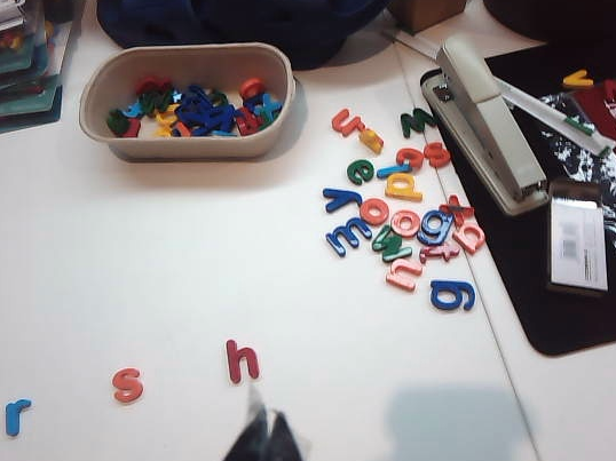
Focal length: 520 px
Question: How far off is the stapler located at (x=488, y=124) from whoever took this picture?
Answer: 16.1 inches

Question: What's the depth of the point at (x=213, y=280) in this frame?
Answer: 16.7 inches

Question: In this picture, how far from the camera is the point at (x=180, y=25)?
Answer: 19.8 inches

